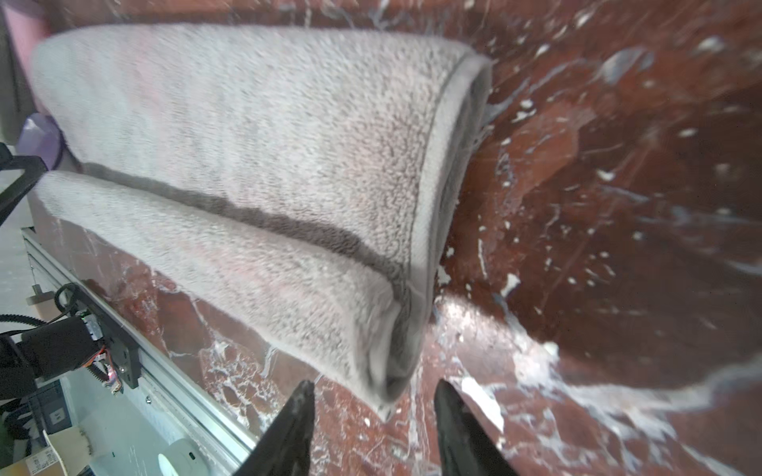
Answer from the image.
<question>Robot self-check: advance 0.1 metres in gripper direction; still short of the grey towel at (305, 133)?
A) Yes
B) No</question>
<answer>B</answer>
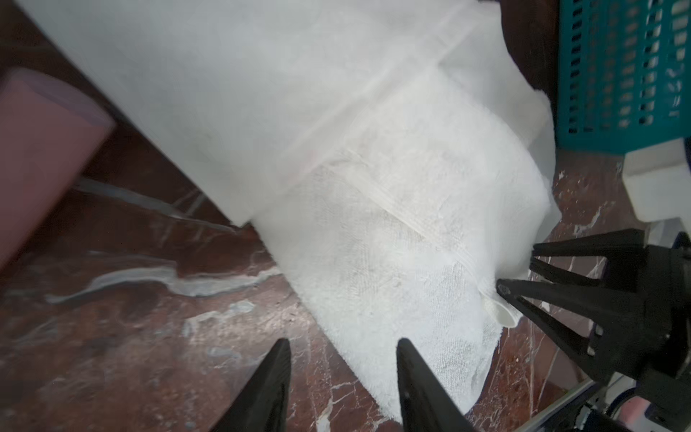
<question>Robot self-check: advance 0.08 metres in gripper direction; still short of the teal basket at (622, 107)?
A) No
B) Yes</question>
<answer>B</answer>
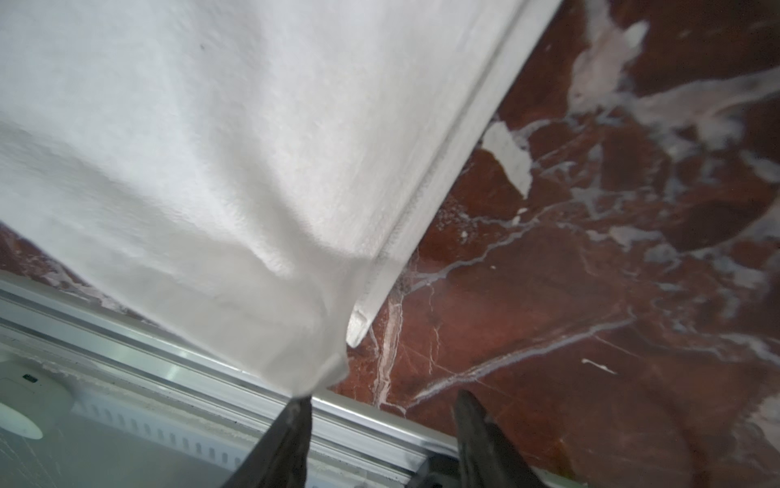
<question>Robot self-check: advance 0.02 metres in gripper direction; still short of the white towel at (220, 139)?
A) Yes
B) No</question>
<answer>A</answer>
